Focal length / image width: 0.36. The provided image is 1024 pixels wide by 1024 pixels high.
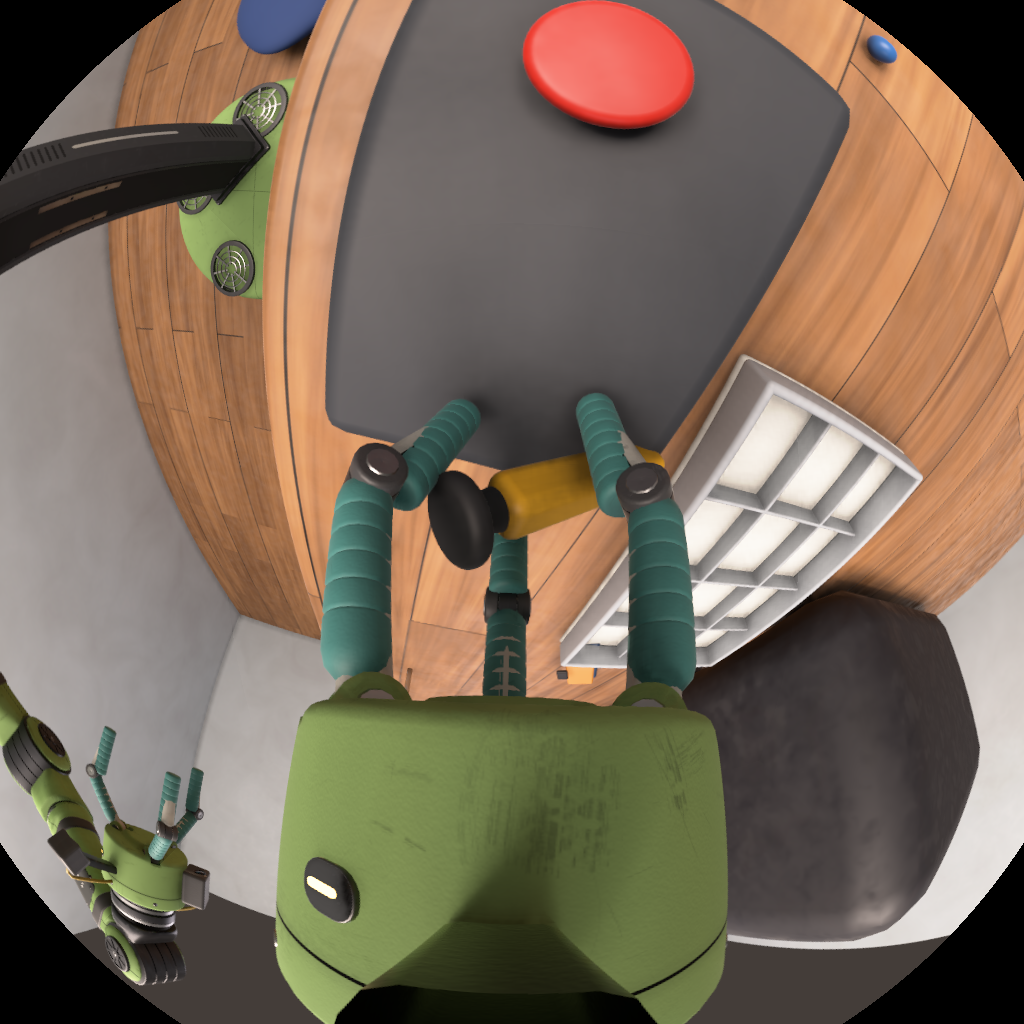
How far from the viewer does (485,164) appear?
0.232 ft

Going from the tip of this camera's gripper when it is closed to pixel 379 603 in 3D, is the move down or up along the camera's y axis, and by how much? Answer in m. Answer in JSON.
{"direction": "down", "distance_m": 0.037}

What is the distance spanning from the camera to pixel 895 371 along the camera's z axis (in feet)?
0.55

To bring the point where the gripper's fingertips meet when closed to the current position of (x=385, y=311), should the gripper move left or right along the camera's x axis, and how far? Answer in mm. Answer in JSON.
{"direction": "left", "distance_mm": 44}

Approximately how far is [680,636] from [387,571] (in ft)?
0.19

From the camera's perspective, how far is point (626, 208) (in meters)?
0.08

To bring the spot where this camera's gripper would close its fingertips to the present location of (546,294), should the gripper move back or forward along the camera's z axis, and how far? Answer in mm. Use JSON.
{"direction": "back", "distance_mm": 27}

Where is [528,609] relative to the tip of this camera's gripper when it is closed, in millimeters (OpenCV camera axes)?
(4, 54, -4)

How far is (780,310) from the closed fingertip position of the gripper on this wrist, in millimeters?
202

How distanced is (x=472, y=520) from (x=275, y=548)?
80.08 inches

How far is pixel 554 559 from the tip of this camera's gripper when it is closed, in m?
0.24

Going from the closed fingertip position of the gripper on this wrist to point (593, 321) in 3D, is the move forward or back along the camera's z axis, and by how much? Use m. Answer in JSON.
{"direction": "back", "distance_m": 0.021}

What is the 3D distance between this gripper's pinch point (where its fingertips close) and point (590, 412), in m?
0.03

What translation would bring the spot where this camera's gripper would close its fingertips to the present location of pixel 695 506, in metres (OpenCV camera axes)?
(0.126, 0.016, 0.105)

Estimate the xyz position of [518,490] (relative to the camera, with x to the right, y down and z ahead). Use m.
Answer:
(0.002, -0.006, 0.103)

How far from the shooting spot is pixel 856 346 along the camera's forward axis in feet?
0.54

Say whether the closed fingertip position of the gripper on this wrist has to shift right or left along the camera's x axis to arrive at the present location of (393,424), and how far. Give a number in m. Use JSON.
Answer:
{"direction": "left", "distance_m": 0.049}

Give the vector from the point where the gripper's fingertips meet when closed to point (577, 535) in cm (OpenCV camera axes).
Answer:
(5.8, 4.1, 19.9)

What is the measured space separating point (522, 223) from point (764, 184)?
81mm

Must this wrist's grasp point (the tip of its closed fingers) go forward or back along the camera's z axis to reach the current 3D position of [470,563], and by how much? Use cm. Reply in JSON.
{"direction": "back", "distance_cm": 3.4}
